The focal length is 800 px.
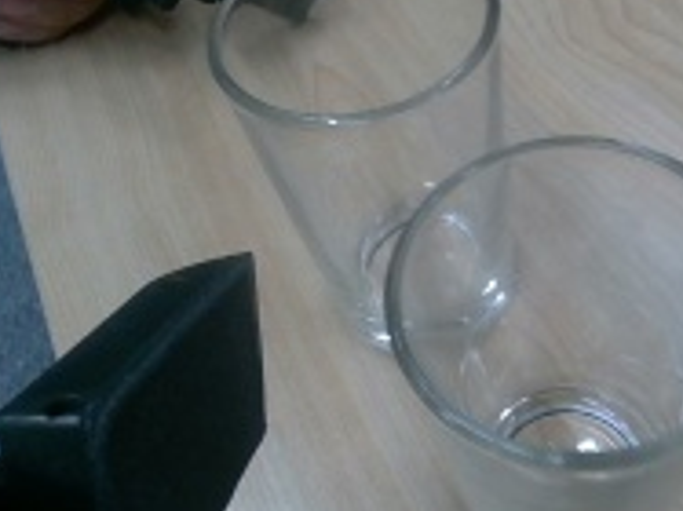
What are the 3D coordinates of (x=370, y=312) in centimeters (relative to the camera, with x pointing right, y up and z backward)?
(0.9, -1.6, -23.0)

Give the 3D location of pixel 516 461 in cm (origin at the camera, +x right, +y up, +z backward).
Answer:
(2.5, -3.0, -11.2)

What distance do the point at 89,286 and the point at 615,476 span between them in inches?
8.71

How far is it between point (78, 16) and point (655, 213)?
292mm

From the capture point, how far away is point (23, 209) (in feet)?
1.05

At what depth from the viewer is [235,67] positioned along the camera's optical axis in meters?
0.18

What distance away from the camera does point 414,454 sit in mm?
229

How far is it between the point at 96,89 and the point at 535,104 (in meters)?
0.18

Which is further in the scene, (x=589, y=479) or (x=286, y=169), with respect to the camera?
(x=286, y=169)

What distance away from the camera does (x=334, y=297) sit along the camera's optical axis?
265mm

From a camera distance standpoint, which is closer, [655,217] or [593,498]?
[593,498]

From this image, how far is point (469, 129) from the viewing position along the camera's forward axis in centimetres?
17.0

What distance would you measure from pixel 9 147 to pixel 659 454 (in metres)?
0.30

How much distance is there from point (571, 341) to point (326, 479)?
83 millimetres

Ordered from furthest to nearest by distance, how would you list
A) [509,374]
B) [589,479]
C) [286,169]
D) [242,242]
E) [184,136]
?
[184,136] → [242,242] → [509,374] → [286,169] → [589,479]

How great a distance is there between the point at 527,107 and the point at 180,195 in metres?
0.13

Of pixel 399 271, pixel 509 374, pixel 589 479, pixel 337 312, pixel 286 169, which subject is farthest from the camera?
pixel 337 312

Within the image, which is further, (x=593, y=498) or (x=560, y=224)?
(x=560, y=224)

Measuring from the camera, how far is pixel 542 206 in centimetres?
15.3

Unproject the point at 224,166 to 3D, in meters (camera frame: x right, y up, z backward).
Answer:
(-0.042, 0.033, -0.309)

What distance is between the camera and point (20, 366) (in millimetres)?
1101

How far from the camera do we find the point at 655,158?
133 mm

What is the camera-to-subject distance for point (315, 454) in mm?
236
